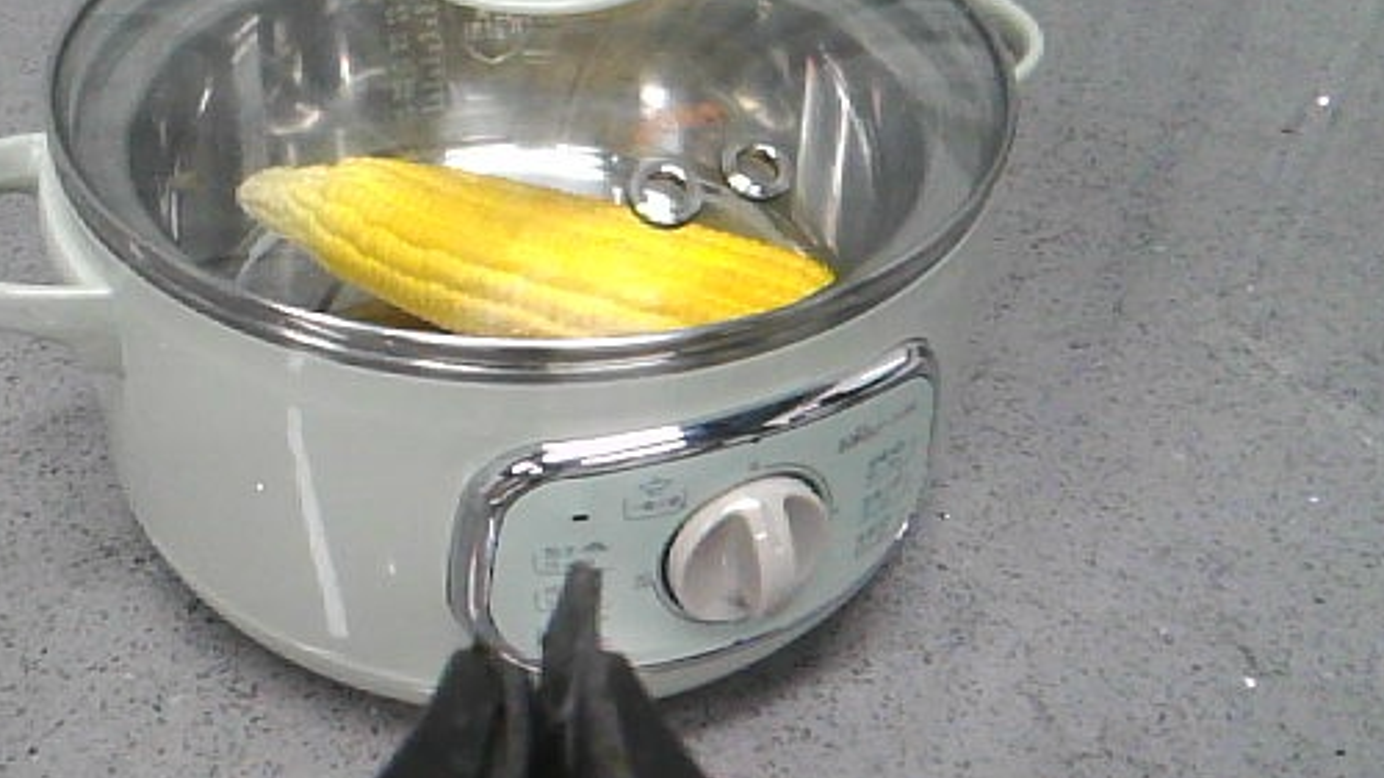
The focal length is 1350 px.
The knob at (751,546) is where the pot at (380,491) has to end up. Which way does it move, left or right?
right
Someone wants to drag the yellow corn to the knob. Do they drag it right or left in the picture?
right
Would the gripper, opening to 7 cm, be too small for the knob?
nope
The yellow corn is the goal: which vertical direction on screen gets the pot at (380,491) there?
up
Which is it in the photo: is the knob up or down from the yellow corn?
down
